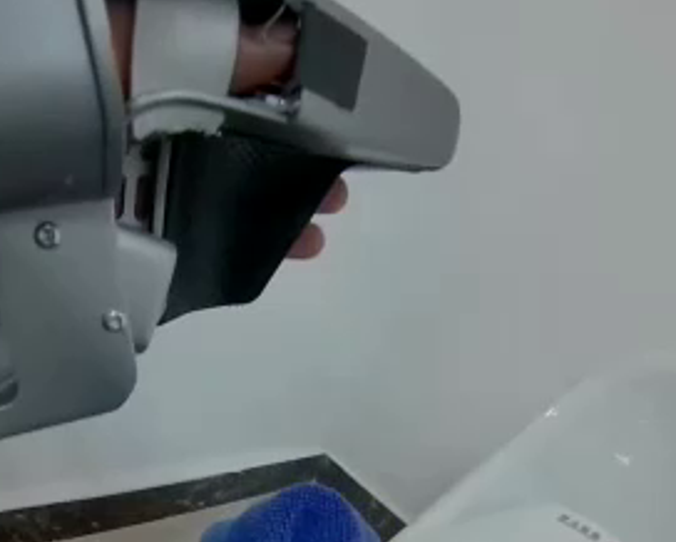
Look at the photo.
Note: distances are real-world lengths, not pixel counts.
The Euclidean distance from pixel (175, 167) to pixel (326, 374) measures 74.0 cm.
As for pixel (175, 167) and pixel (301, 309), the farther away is pixel (301, 309).
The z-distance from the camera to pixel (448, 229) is 76.7 cm.
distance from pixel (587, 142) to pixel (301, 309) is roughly 58.9 cm
